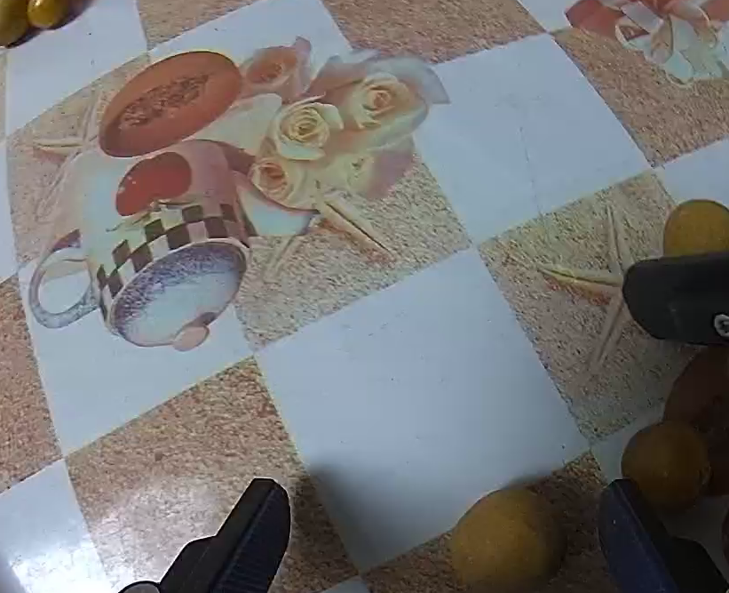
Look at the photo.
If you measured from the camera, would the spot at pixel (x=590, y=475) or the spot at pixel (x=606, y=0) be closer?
the spot at pixel (x=590, y=475)
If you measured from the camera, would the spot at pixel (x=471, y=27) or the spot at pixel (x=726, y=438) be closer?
the spot at pixel (x=726, y=438)
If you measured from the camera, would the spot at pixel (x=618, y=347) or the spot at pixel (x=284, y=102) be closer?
the spot at pixel (x=618, y=347)
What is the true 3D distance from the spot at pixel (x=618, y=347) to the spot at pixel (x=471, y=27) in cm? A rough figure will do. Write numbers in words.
twelve centimetres
